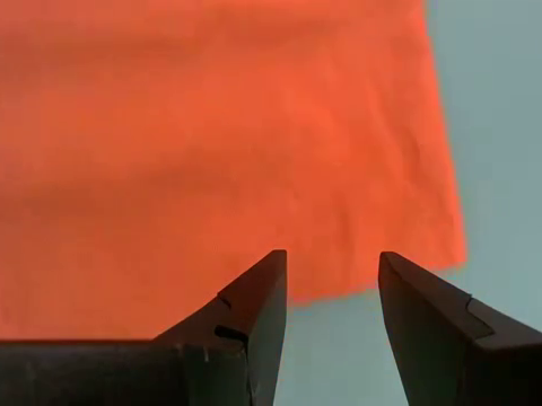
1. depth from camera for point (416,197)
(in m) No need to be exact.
0.16 m
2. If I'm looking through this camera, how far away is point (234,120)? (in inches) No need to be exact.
6 in
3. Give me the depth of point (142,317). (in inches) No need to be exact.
6 in
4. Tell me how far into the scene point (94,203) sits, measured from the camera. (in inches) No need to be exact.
6 in
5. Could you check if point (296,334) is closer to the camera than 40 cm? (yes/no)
yes
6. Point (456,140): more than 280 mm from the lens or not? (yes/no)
no
